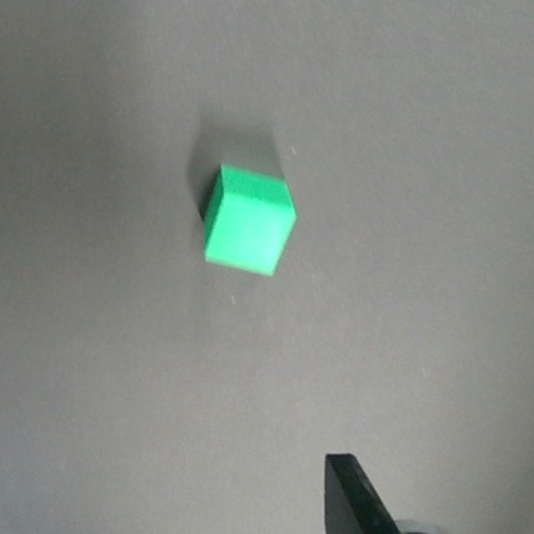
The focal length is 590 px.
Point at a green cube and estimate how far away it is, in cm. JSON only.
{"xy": [250, 217], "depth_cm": 27.4}
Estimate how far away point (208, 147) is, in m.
0.290
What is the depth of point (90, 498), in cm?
44.2
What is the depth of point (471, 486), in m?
0.436
